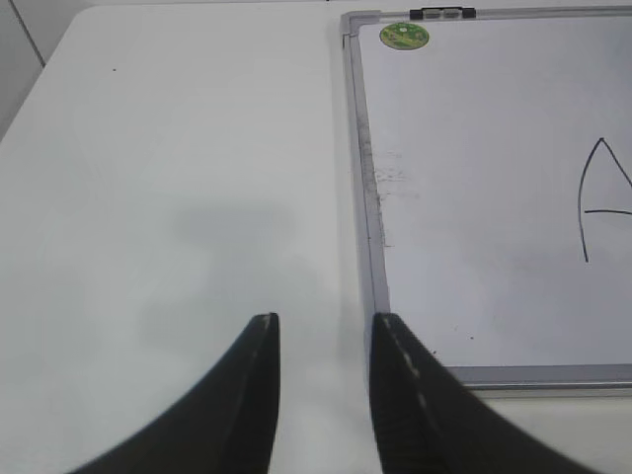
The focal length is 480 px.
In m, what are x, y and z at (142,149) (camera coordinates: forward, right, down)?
(0.456, -0.162, -0.067)

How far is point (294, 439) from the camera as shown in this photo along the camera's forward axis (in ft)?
0.952

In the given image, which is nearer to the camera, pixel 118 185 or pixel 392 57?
pixel 118 185

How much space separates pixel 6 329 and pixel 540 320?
36.9cm

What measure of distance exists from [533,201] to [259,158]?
0.776ft

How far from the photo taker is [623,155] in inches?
16.65

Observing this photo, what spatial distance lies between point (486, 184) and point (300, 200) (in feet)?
0.514

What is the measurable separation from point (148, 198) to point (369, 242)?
0.632ft

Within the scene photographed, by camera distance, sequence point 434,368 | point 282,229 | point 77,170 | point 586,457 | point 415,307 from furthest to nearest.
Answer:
point 77,170
point 282,229
point 415,307
point 586,457
point 434,368

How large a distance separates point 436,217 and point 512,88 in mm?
189

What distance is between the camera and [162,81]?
523 mm

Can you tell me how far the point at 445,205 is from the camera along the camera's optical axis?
15.62 inches

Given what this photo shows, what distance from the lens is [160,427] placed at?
0.071 meters

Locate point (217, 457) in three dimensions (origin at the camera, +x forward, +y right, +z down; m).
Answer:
(0.063, -0.013, 0.031)

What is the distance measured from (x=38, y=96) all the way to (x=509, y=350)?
0.507 meters

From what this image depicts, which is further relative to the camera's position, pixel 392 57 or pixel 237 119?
pixel 392 57

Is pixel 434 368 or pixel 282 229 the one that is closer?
pixel 434 368

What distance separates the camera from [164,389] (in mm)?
312

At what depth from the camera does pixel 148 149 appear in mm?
456

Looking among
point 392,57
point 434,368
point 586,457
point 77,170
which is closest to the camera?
point 434,368

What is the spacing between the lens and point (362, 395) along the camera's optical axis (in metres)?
0.306

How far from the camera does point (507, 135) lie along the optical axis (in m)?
0.445

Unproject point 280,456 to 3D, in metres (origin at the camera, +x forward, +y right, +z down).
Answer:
(0.285, -0.020, 0.137)
